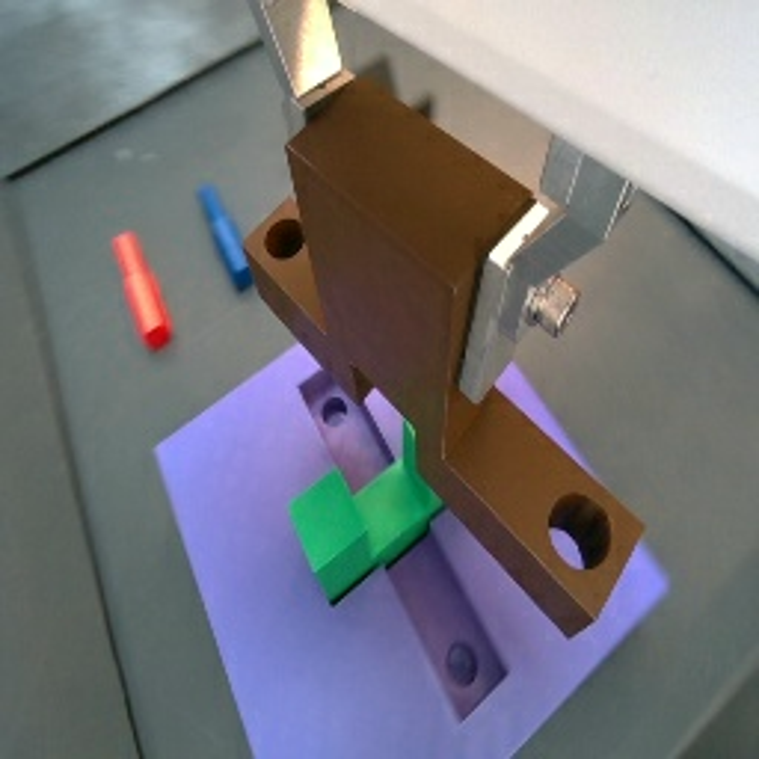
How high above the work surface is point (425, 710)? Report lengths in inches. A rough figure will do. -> 2 inches.
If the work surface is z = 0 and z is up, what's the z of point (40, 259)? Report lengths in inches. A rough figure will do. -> 0 inches.
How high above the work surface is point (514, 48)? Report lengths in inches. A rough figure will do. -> 11 inches.
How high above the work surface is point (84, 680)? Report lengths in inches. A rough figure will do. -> 1 inch.
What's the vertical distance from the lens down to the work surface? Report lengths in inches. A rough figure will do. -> 13 inches.
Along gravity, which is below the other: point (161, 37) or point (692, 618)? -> Point (692, 618).
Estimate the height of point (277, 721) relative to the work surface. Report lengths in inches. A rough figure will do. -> 2 inches.
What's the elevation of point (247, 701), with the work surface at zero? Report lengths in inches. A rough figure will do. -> 2 inches.
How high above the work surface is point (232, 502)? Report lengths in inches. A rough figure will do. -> 2 inches.
